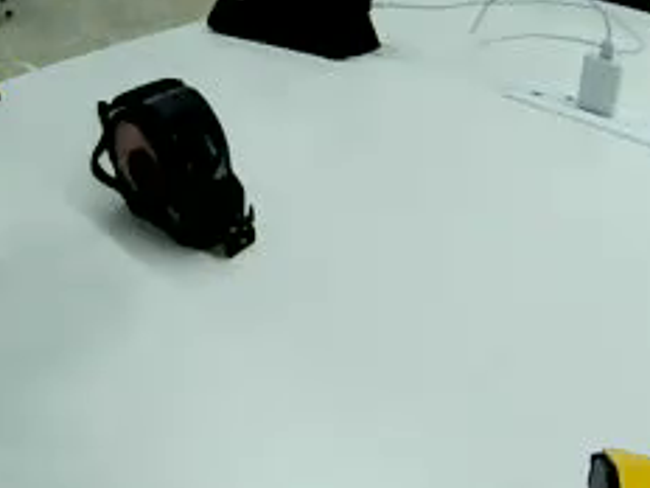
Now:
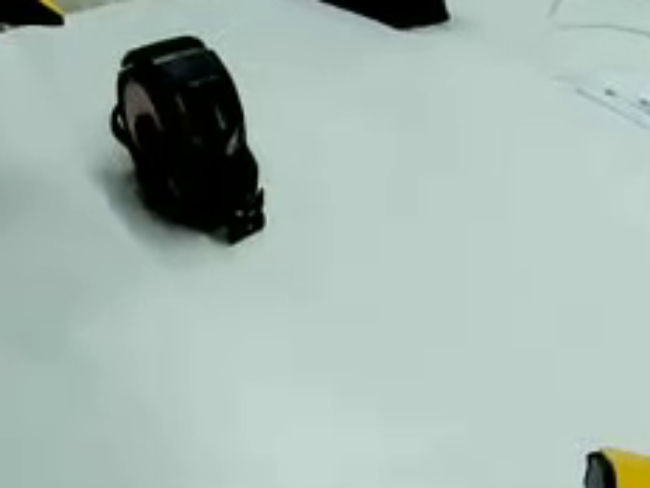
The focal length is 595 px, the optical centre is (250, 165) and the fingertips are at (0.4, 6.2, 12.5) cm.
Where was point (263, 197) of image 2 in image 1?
[253, 214]
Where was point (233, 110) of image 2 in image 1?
[219, 139]
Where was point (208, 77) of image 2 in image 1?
[195, 111]
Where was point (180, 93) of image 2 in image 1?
[172, 127]
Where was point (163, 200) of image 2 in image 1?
[163, 226]
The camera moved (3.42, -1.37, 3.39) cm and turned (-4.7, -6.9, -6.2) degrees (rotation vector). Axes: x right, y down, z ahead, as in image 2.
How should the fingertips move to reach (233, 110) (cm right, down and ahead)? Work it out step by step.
In image 1: (219, 139)
Lens distortion: small
Corrected for the turn = (219, 139) rotated by (4.7, 6.9, 6.2) degrees = (296, 90)
Parallax in x = 296 − 233 = 63 px
Pixels from centre = 296 − 250 = 46 px
Depth = (focal length × move right − pixels from centre × move ahead) ÷ parallax = (595 × 3.42 − 46 × 3.39) ÷ 63 = (2034.9 − 155.94) ÷ 63 = 1878.96 ÷ 63 = 29.8 cm
Right of the camera = (x − centre x) × depth ÷ focal length = (233 − 250) × 29.8 ÷ 595 = -0.9 cm
Down from the camera = (y − centre y) × depth ÷ focal length = (110 − 165) × 29.8 ÷ 595 = -2.8 cm
From the fingertips = (right, down, depth) − fingertips = (-0.9, -2.8, 29.8) − (0.4, 6.2, 12.5) = (-1.3, -9.0, 17.3) cm
Between the fingers? no
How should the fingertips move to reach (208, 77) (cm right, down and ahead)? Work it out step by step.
In image 1: (195, 111)
Lens distortion: small
Corrected for the turn = (195, 111) rotated by (4.7, 6.9, 6.2) degrees = (275, 60)
Parallax in x = 275 − 208 = 67 px
Pixels from centre = 275 − 250 = 25 px
Depth = (focal length × move right − pixels from centre × move ahead) ÷ parallax = (595 × 3.42 − 25 × 3.39) ÷ 67 = (2034.9 − 84.75) ÷ 67 = 1950.15 ÷ 67 = 29.1 cm
Right of the camera = (x − centre x) × depth ÷ focal length = (208 − 250) × 29.1 ÷ 595 = -2.1 cm
Down from the camera = (y − centre y) × depth ÷ focal length = (77 − 165) × 29.1 ÷ 595 = -4.3 cm
From the fingertips = (right, down, depth) − fingertips = (-2.1, -4.3, 29.1) − (0.4, 6.2, 12.5) = (-2.5, -10.5, 16.6) cm
Between the fingers? no
